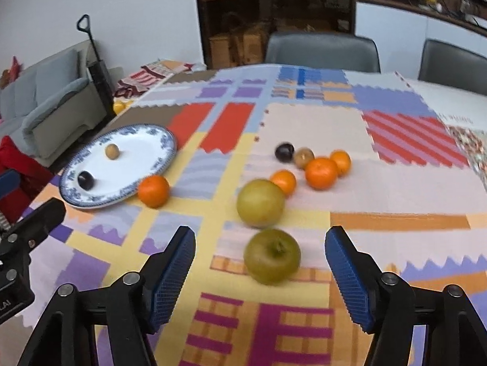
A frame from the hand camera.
1. Measuring x from the photo's centre, increasing to the left, is the small orange at (321, 170)'s horizontal error positive or negative?
negative
2. Taking x to grow rightward, would the offset dx = x_object - x_centre for the small orange at (321, 170) be negative or positive?
positive
